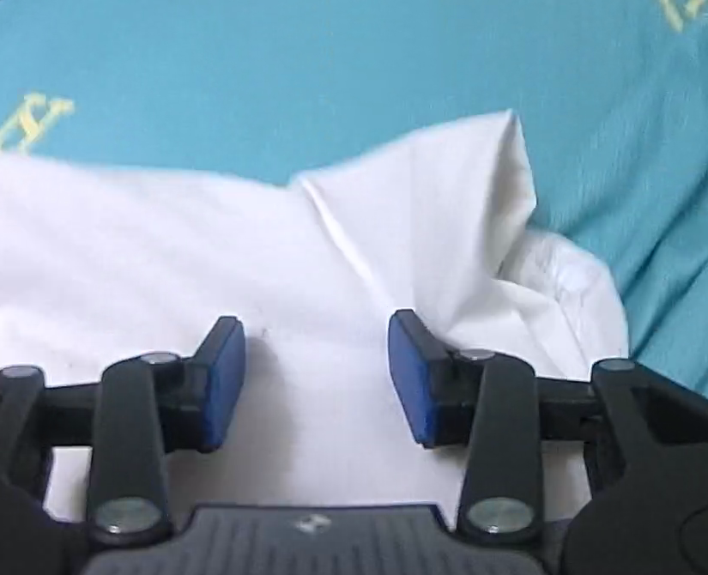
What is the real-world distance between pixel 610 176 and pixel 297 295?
0.422ft

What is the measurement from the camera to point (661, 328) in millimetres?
181

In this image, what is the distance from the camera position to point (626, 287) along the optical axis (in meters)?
0.191

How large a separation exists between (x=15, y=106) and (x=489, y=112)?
0.836 ft

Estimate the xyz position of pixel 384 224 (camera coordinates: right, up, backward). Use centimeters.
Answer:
(0.8, 1.6, -16.2)

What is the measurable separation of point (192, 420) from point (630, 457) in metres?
0.063

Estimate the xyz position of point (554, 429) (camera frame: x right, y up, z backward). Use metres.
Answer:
(0.030, -0.022, -0.092)

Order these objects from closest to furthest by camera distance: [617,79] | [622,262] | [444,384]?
[444,384] < [622,262] < [617,79]

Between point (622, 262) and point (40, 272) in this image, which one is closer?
point (40, 272)

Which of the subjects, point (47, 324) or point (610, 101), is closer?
point (47, 324)

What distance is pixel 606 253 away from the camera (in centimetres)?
19.8

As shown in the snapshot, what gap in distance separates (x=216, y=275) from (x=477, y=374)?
82 mm

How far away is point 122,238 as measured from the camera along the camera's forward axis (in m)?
0.167

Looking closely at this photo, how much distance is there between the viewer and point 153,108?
0.930 ft

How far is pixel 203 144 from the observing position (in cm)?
26.0

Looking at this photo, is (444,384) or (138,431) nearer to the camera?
(138,431)

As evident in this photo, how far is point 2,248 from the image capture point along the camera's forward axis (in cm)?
16.4

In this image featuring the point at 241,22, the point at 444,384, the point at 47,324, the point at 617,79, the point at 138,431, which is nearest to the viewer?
the point at 138,431

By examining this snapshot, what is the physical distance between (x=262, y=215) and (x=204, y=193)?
1.9cm

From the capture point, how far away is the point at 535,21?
11.33 inches

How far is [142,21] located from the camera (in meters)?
0.340

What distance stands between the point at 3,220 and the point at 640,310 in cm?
19.4

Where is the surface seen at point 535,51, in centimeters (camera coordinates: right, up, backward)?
(8.5, 10.6, -27.2)
